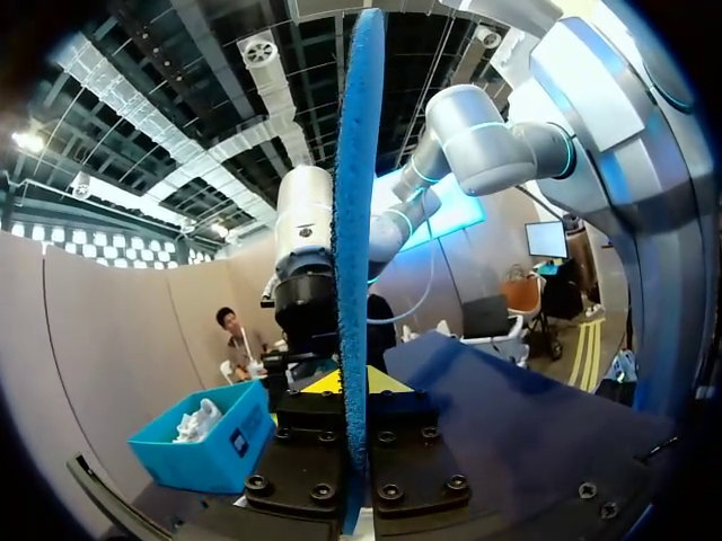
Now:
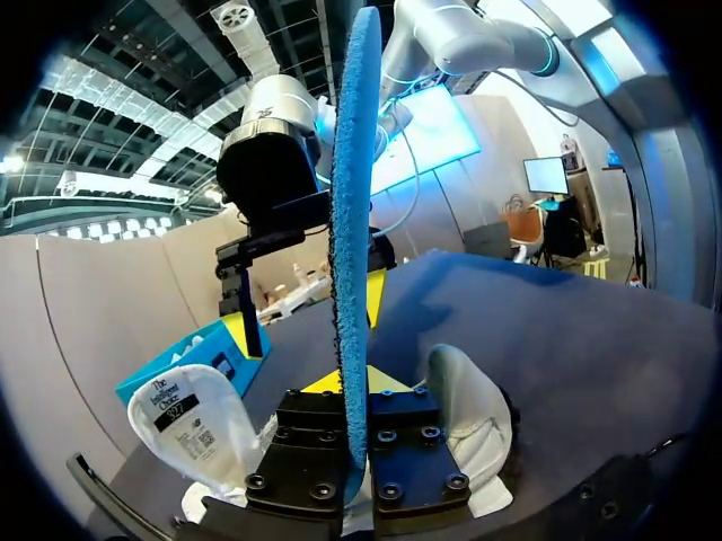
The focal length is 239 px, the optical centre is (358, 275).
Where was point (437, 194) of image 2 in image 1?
[440, 262]
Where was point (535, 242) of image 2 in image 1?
[532, 311]
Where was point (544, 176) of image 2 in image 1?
[544, 240]
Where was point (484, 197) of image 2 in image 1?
[485, 265]
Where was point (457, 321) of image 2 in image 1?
[452, 424]
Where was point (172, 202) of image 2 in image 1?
[178, 229]
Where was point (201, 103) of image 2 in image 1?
[218, 135]
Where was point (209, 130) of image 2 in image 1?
[222, 163]
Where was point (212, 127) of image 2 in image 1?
[226, 162]
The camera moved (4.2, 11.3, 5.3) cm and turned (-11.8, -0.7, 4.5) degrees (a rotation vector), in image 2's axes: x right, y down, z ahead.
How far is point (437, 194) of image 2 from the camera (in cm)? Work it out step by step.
Same point in image 1: (440, 262)
Lens distortion: too large to triangulate
Estimated depth ≈ 196.8 cm
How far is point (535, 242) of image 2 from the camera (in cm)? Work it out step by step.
Same point in image 1: (532, 311)
Lens distortion: too large to triangulate
Estimated depth ≈ 133.0 cm
